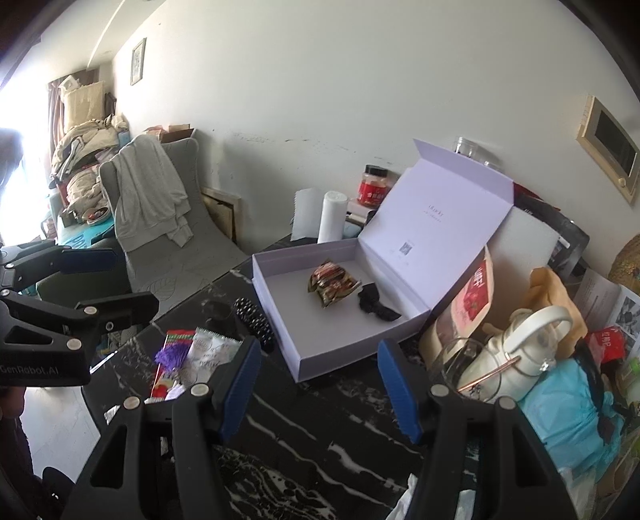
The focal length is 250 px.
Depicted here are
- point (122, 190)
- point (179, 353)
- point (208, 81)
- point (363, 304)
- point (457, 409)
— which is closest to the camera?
point (457, 409)

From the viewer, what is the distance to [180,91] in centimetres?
86.5

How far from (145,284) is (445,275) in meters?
0.918

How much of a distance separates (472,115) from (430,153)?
200 mm

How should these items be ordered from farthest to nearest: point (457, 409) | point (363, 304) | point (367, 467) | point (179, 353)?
point (363, 304) > point (179, 353) > point (367, 467) > point (457, 409)

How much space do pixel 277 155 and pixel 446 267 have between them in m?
0.679

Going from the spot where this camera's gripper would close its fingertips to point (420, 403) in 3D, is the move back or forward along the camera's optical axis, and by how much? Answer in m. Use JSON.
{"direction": "back", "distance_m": 0.060}

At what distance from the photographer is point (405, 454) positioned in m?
0.236

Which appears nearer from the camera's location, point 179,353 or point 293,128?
point 179,353

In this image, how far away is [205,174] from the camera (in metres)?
1.046

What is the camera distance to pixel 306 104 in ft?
2.032

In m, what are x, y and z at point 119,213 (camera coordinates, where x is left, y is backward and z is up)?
(0.713, -0.643, 0.226)

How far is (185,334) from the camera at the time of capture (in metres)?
0.334

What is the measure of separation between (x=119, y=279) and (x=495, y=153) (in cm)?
137.6

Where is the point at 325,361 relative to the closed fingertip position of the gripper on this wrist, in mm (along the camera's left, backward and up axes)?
(-8, -171, -70)

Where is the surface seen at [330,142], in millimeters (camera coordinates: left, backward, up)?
(-34, -650, 397)

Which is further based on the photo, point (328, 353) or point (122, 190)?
point (122, 190)

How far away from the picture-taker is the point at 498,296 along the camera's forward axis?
0.309 meters

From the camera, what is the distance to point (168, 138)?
0.824 meters

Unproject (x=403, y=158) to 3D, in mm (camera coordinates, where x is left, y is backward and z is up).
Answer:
(-219, -560, 308)

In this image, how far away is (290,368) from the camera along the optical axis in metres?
0.325

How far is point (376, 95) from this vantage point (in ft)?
1.649

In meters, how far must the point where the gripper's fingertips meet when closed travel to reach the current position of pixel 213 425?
0.076

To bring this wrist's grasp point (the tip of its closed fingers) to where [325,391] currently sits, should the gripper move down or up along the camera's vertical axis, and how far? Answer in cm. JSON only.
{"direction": "down", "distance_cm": 11.6}

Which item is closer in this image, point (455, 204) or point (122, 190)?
point (455, 204)

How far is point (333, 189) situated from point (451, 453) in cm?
74.7

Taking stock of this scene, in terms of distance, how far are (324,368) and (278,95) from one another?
2.659 feet
